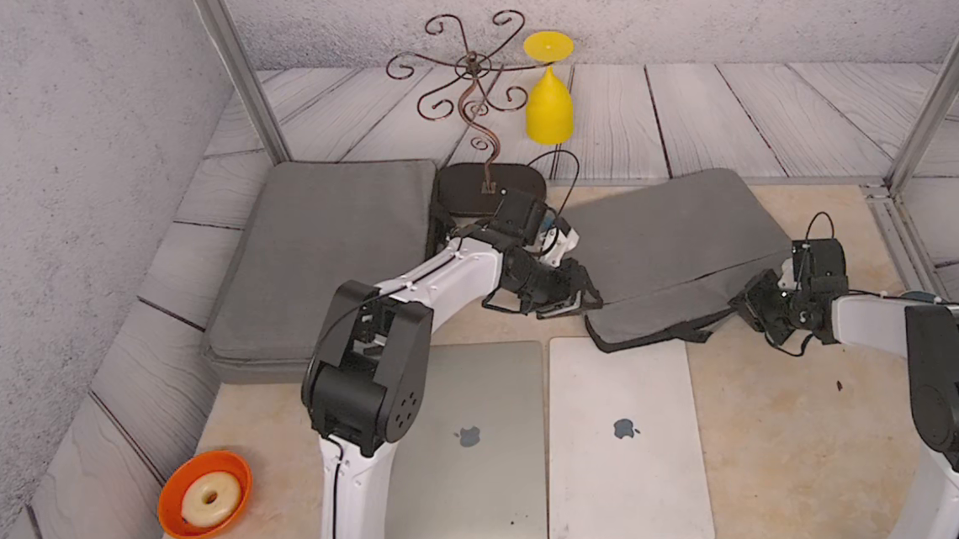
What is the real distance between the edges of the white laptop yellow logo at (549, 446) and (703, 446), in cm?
21.5
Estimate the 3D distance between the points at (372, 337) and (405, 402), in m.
0.077
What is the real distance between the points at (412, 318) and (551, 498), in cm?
41.4
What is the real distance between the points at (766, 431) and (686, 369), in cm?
14.1
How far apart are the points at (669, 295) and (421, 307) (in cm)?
53.3
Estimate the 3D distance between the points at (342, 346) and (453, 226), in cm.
54.7
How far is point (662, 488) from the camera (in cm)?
84.9
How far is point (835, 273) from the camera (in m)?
0.825
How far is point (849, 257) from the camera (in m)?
1.125
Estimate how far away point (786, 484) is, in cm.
86.3
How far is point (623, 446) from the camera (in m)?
0.887
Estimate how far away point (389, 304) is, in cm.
58.8
